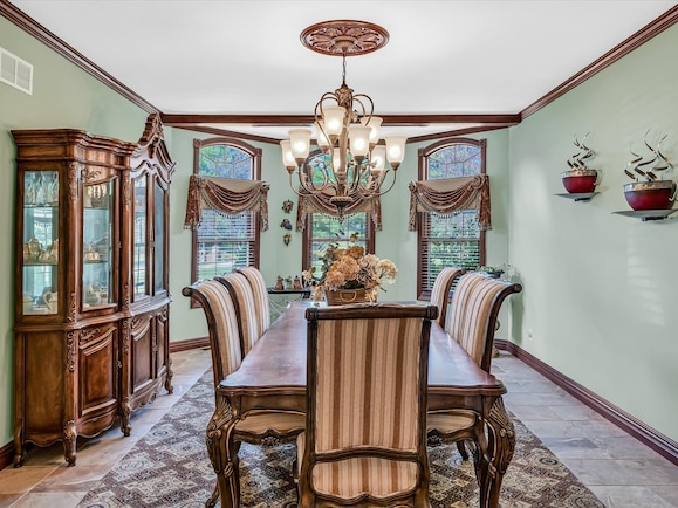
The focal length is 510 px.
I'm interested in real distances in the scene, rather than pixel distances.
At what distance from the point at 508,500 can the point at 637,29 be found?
3.12m

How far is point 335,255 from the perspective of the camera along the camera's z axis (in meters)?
3.35

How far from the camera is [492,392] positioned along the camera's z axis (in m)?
2.07

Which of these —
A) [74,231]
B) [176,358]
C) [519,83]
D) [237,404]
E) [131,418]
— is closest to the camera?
[237,404]

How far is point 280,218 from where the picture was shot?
22.6 ft

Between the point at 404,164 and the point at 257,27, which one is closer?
the point at 257,27

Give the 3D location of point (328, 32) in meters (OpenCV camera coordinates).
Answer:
(-0.07, -1.49, 3.39)

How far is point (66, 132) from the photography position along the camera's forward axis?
10.1 feet

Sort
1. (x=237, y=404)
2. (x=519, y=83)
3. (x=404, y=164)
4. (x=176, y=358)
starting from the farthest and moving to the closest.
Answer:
(x=404, y=164) → (x=176, y=358) → (x=519, y=83) → (x=237, y=404)

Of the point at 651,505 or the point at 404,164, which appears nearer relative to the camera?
the point at 651,505

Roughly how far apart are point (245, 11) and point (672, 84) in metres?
2.72

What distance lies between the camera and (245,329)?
3106mm

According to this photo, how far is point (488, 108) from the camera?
17.8 ft

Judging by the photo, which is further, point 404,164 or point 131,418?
point 404,164

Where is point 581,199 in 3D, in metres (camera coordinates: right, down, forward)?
(2.01, -0.45, 4.21)

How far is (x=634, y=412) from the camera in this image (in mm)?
3604

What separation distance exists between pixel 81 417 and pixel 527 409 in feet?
10.8

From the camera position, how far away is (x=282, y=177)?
22.7 feet

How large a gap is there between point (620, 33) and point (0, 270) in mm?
4306

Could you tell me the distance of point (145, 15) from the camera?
125 inches

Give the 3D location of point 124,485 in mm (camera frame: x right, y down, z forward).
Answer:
(-1190, 1283, 2804)

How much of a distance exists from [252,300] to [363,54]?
6.59 feet

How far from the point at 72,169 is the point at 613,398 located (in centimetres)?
415
